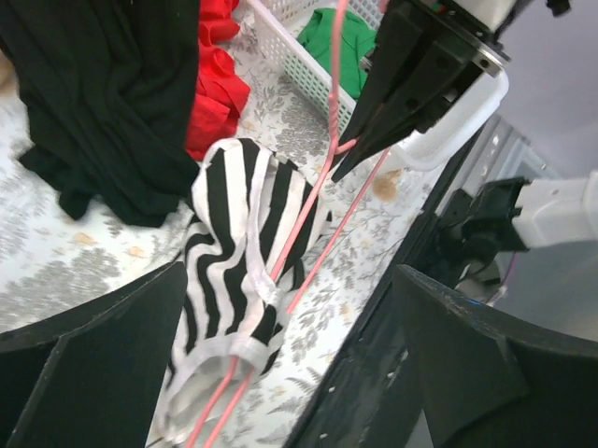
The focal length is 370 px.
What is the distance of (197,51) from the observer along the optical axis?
40.8 cm

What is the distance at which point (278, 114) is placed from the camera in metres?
0.54

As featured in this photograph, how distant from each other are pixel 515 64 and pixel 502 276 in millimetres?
339

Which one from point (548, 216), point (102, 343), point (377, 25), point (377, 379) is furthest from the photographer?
point (377, 25)

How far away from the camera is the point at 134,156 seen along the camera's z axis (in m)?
0.40

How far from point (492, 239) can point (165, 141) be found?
394mm

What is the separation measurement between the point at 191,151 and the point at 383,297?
0.32 meters

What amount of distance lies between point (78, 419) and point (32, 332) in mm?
21

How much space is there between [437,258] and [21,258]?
0.53 meters

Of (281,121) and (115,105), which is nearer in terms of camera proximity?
(115,105)

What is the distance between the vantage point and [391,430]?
44.6 cm

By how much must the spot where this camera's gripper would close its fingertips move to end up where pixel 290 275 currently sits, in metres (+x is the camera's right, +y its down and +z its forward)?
(0.000, 0.040, 0.295)

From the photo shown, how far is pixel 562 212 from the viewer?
367 mm

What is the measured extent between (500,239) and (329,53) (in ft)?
1.17

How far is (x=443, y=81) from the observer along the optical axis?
0.22 meters

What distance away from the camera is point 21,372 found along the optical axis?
0.06 m

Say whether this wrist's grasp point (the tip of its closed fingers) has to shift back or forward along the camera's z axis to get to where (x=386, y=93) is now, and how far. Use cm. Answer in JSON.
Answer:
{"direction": "forward", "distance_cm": 9.6}

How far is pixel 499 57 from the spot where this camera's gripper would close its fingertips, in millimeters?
178

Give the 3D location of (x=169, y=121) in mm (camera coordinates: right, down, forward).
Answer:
(-137, -118, 409)

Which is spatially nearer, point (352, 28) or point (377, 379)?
point (377, 379)

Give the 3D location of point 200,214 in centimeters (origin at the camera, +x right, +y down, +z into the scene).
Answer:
(-9.3, -1.4, 37.4)

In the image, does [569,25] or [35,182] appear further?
[569,25]

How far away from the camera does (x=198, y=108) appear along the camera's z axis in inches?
17.10

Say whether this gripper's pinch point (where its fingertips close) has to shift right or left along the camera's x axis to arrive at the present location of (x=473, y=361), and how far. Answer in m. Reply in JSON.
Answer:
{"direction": "right", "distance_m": 0.043}

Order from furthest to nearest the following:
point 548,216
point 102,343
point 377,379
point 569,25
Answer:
point 569,25 > point 377,379 > point 548,216 > point 102,343

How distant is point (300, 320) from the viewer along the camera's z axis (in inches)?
17.92

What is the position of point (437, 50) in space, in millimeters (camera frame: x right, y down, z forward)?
(84, -102, 210)
